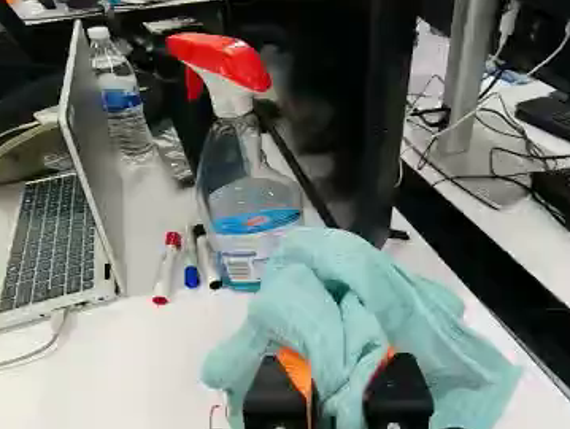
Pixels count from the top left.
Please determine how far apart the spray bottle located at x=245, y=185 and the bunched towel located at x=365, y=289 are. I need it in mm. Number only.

261

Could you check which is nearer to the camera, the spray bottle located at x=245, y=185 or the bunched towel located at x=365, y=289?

bunched towel

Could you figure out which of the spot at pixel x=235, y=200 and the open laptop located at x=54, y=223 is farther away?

open laptop located at x=54, y=223

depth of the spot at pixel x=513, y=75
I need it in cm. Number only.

92.1

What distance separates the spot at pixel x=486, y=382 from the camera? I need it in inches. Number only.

6.3

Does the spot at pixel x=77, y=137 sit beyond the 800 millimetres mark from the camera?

nope

